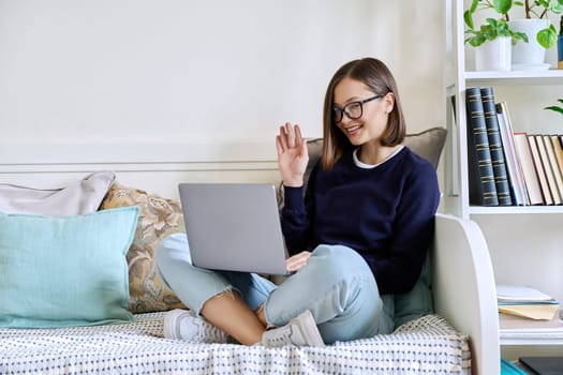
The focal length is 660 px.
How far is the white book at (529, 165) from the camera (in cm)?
160.3
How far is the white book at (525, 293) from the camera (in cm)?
155.0
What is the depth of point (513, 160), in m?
1.585
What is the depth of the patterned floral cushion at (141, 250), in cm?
163.2
